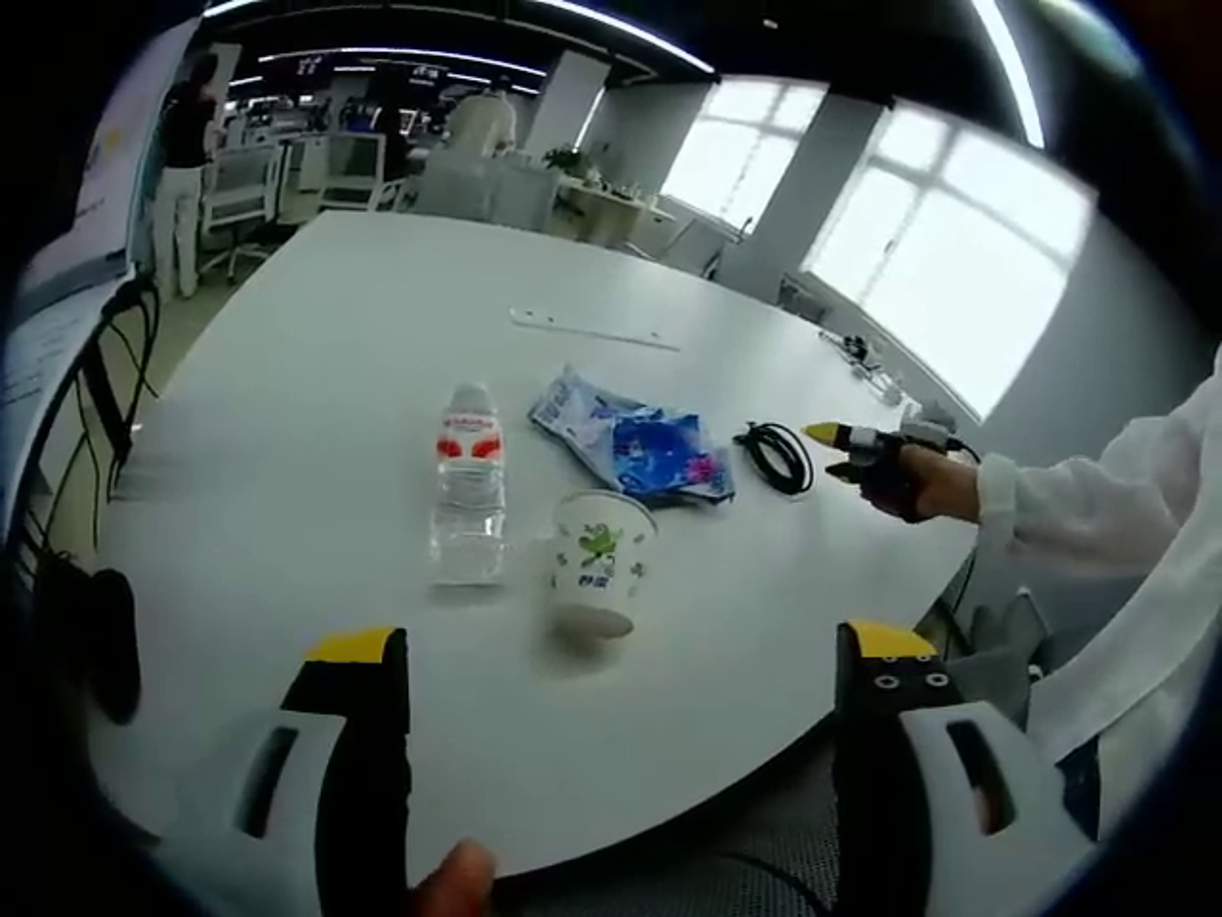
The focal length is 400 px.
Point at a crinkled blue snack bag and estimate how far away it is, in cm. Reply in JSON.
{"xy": [631, 440], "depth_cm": 36.5}
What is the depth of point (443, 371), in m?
0.393
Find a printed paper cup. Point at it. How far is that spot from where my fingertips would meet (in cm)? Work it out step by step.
Where the fingertips would meet: at (615, 610), depth ~ 12.4 cm
Printed paper cup: at (600, 560), depth ~ 23.3 cm
Ahead = object depth - fingertip depth = 23.3 - 12.4 = 10.9 cm
Right of the fingertips ~ -1.1 cm
Down from the fingertips ~ 1.2 cm
Distance = sqrt(ahead**2 + right**2 + down**2) = sqrt(10.9**2 + (-1.1)**2 + 1.2**2) = 11.0 cm
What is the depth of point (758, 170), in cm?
289.8
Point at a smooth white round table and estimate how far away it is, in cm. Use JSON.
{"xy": [344, 325], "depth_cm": 38.2}
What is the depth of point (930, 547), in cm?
54.8
